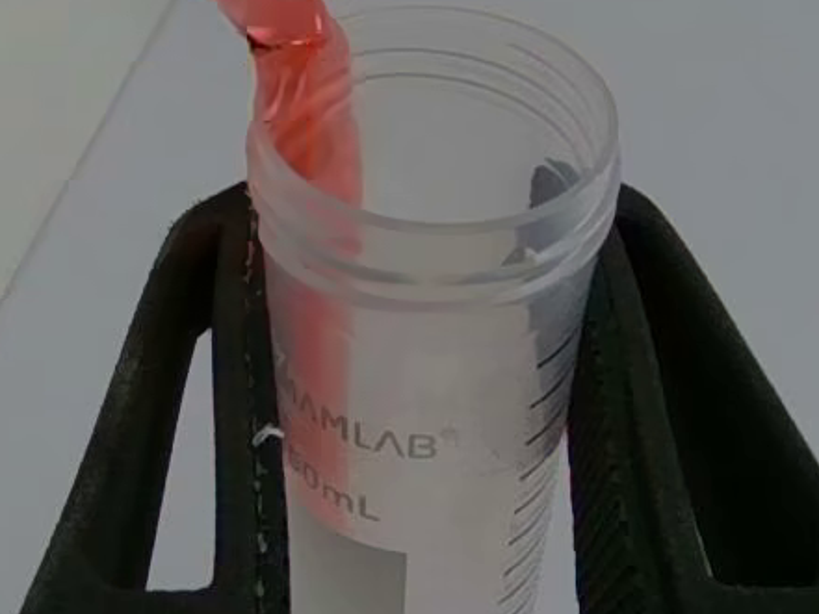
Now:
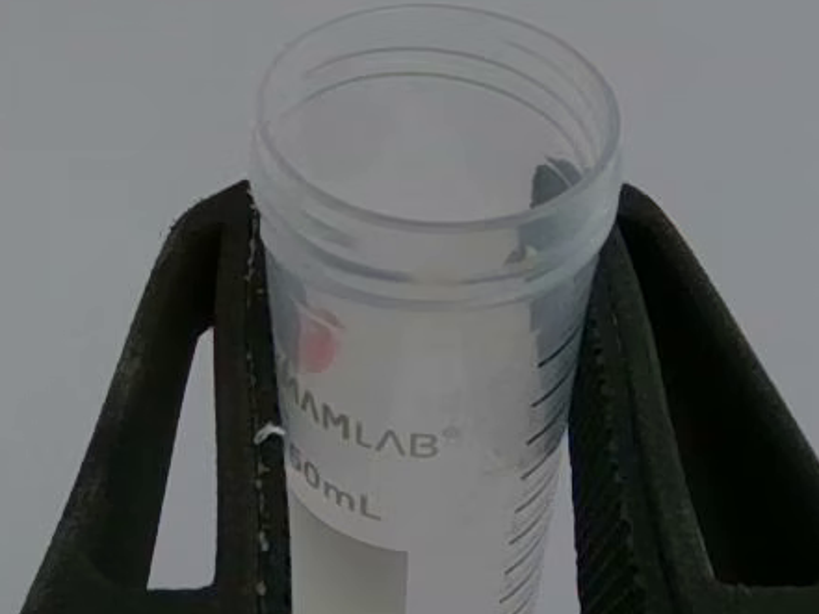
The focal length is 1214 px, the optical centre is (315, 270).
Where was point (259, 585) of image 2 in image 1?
on the gripper
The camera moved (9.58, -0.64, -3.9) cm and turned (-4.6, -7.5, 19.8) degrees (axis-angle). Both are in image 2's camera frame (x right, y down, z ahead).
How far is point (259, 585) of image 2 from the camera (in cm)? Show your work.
Same point in image 1: it moves with the camera, so can't triangulate
Estimated depth ≈ 11.5 cm
